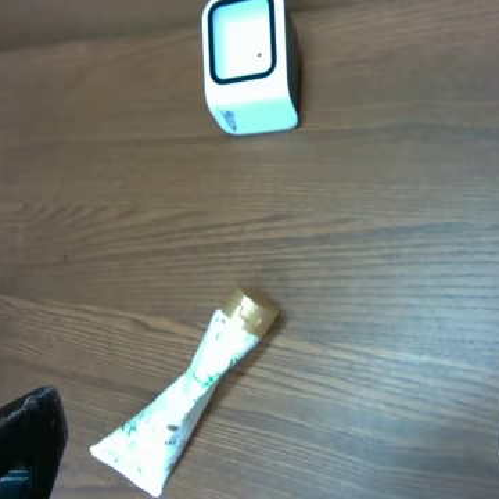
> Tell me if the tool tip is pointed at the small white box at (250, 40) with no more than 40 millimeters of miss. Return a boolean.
False
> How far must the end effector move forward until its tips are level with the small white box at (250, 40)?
That'd be 41.3 centimeters.
